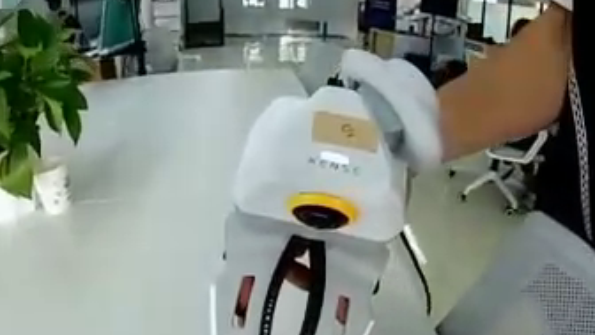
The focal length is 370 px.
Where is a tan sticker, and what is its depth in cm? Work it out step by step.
Position in the image: (344, 132)
Endpoints: (312, 124), (378, 137)
Span in the image = sqrt((378 - 312)^2 + (137 - 124)^2) = 67 px
Actual span: about 2.5 cm
Distance from the camera = focal length * actual span / span in the image = 370 * 2.5 / 67 = 13.8 cm
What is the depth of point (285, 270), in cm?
18.9
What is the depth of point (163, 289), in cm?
41.5
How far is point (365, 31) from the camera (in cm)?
514.0
